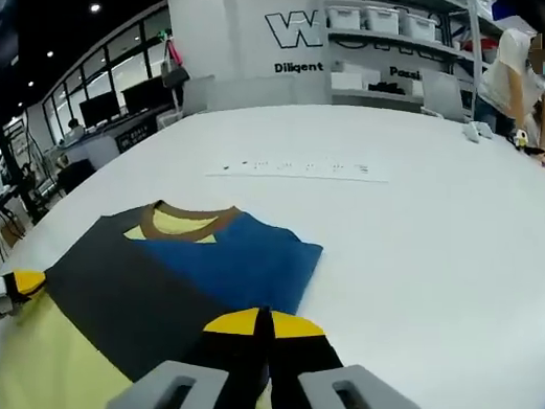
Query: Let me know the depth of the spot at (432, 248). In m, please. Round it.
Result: 0.18
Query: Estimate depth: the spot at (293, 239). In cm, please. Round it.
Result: 21
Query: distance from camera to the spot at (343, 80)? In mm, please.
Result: 1598
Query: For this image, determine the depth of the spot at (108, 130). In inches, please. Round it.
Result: 61
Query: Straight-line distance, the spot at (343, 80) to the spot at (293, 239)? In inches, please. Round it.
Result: 73
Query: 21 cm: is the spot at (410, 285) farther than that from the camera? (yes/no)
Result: no
